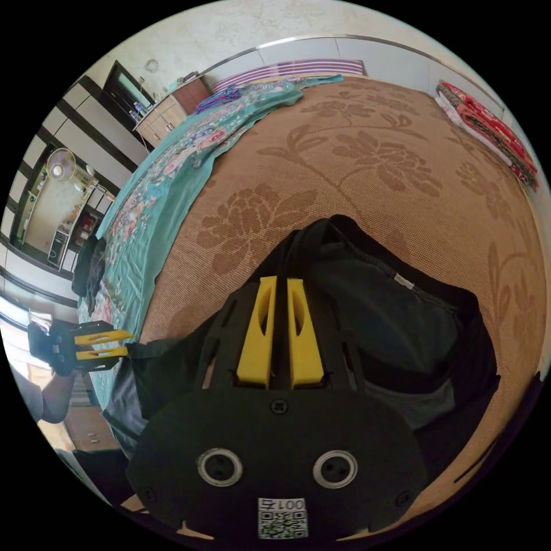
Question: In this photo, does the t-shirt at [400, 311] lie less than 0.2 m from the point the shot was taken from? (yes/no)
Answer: Yes

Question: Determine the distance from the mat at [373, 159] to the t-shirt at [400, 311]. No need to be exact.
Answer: Approx. 26 cm

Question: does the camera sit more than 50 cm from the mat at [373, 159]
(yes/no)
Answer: No

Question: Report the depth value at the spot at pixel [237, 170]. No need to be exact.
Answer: Approx. 29 cm

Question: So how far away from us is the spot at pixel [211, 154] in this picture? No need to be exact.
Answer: Approx. 34 cm

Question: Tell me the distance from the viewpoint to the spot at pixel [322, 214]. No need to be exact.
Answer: Approx. 21 cm

